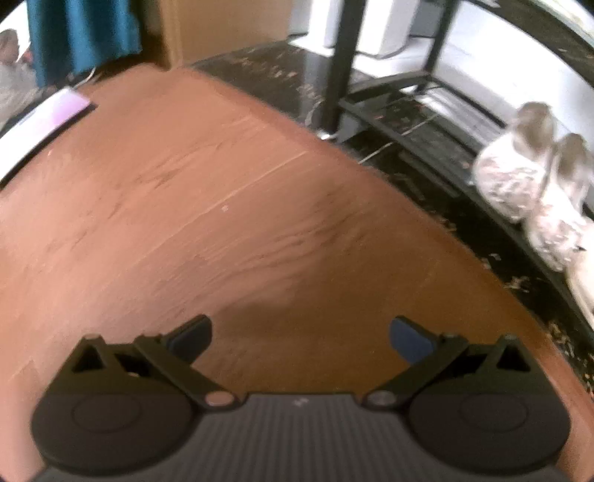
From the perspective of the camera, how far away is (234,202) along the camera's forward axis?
0.841 ft

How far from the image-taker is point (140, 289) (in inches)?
7.96

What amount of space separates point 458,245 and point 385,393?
9.91 inches

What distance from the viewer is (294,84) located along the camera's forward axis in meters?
0.404

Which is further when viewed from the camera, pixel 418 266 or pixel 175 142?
pixel 175 142

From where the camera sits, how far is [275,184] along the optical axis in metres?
0.273

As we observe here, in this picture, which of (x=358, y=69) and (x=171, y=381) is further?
(x=358, y=69)

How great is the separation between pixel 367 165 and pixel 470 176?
167mm

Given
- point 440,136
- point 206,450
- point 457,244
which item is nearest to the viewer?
point 206,450

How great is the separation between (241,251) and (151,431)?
0.632 ft

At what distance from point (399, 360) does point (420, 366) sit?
0.460ft

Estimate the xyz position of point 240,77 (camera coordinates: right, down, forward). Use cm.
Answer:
(-10.6, -30.7, 40.8)

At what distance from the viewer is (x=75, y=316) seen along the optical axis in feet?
0.588

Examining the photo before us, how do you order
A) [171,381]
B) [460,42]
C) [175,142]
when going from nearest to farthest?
[171,381] → [175,142] → [460,42]

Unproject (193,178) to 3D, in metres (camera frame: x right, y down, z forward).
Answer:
(-0.114, -0.077, 0.270)

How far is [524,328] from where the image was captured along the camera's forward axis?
8.43 inches

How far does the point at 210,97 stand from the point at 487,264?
443 mm

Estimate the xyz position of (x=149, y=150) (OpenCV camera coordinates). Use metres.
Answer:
(-0.188, -0.125, 0.291)

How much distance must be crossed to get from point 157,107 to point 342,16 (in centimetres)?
30.6

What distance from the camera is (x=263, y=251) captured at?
0.232 meters

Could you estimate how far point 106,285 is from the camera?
0.199m

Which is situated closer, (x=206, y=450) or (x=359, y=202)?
(x=206, y=450)

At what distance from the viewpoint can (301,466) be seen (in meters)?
0.039
